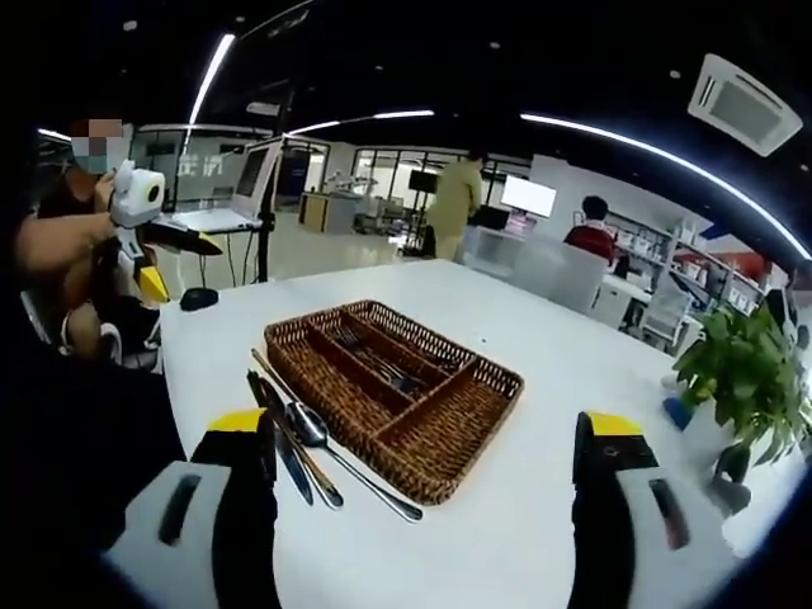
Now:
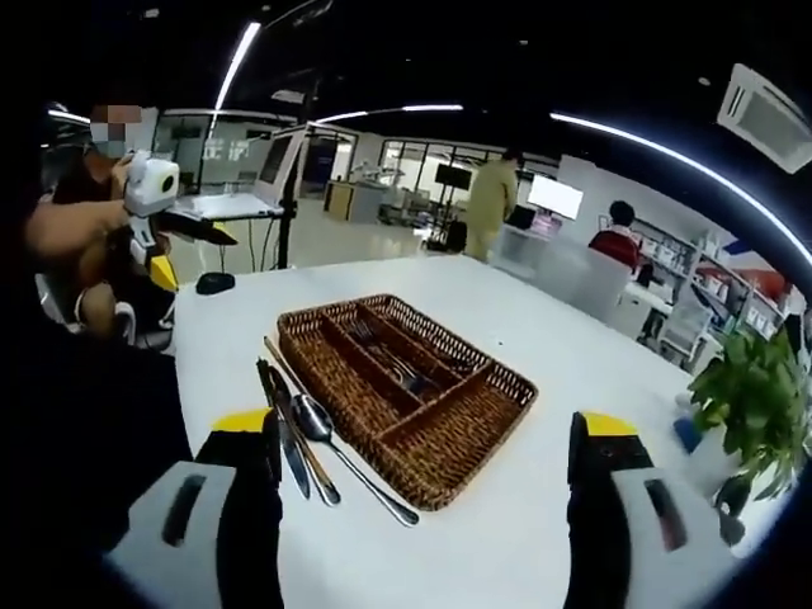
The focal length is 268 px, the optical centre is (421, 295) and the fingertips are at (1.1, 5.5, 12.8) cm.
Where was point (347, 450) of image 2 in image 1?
[344, 453]
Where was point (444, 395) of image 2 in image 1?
[433, 392]
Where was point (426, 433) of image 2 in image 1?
[420, 430]
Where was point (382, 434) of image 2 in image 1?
[377, 433]
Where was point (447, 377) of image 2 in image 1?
[434, 375]
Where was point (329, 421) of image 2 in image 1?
[323, 426]
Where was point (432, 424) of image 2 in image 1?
[424, 421]
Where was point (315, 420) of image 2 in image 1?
[310, 426]
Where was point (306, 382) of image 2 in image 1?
[297, 390]
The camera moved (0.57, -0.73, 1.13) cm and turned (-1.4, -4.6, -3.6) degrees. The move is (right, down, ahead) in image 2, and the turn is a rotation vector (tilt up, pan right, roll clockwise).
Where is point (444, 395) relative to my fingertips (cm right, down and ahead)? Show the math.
Match in image 1: (433, 392)
Lens distortion: small
Corrected for the turn = (433, 392) rotated by (1.4, 4.6, 3.6) degrees = (449, 386)
Shift in y = 386 - 395 = -9 px, too small to triangulate
Depth: about 32.0 cm
Right of the camera: about 2.9 cm
Down from the camera: about 12.6 cm
From the fingertips = (right, down, depth) - fingertips = (2.9, 12.6, 32.0) - (1.1, 5.5, 12.8) = (1.8, 7.1, 19.2) cm
Between the fingers? no
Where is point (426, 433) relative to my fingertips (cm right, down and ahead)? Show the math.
Match in image 1: (420, 430)
Lens distortion: small
Corrected for the turn = (420, 430) rotated by (1.4, 4.6, 3.6) degrees = (433, 422)
Shift in y = 422 - 433 = -11 px
Pixels from centre = 422 - 295 = 127 px
Depth = (focal length * move down - pixels from centre * move ahead) / shift = (268 * (-0.73) - 127 * 1.13) / (-11) = (-195.64 - 143.51) / (-11) = -339.15 / (-11) = 30.8 cm
Right of the camera: about 0.7 cm
Down from the camera: about 17.5 cm
From the fingertips = (right, down, depth) - fingertips = (0.7, 17.5, 30.8) - (1.1, 5.5, 12.8) = (-0.4, 12.0, 18.0) cm
Between the fingers? no
